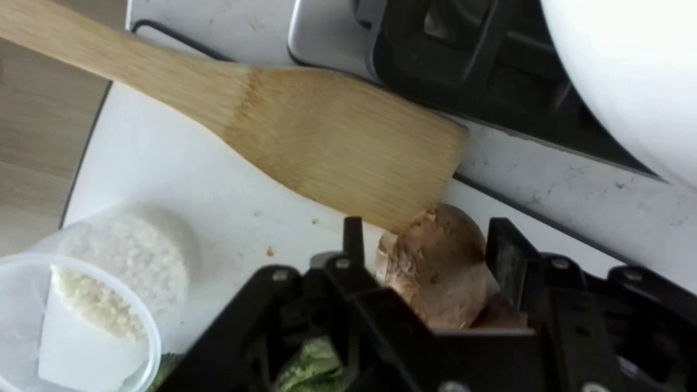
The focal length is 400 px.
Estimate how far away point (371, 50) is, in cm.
13.1
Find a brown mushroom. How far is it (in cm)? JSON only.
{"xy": [439, 276], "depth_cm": 15.7}
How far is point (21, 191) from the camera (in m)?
1.197
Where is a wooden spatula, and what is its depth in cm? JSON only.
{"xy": [342, 140], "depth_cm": 17.4}
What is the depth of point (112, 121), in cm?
17.6
